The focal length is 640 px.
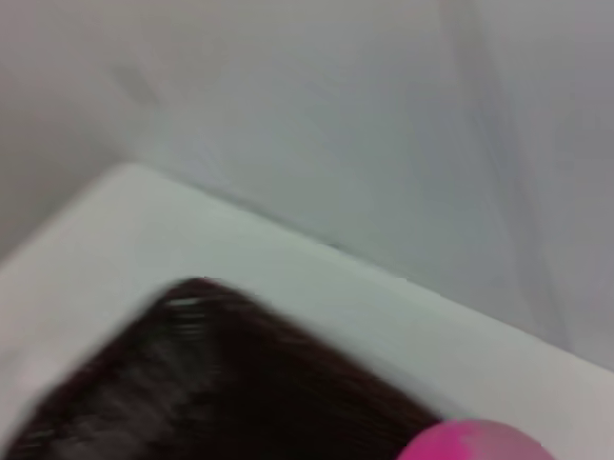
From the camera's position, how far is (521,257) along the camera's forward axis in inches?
13.65

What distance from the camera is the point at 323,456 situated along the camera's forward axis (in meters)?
0.405

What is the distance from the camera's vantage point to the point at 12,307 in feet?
2.144

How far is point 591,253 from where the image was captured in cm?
30.2

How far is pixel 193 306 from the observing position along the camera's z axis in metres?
0.469

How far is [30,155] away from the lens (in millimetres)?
993

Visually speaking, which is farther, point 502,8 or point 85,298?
point 85,298

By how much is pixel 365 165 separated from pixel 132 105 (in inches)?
11.39

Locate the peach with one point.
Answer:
[479,454]

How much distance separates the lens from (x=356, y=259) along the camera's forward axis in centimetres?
52.2

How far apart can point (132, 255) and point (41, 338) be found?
0.368ft

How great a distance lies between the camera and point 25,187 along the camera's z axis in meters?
1.006

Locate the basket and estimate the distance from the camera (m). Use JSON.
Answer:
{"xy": [211, 396], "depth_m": 0.480}

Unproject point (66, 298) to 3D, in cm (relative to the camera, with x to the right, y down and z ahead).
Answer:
(-23.5, 6.7, 63.2)

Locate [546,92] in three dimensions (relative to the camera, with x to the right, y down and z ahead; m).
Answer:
(0.090, -0.052, 0.242)

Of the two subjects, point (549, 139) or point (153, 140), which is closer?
point (549, 139)

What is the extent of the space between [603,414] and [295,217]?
27.3 cm

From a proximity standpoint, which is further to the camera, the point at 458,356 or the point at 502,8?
the point at 458,356

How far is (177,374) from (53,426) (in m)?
0.091
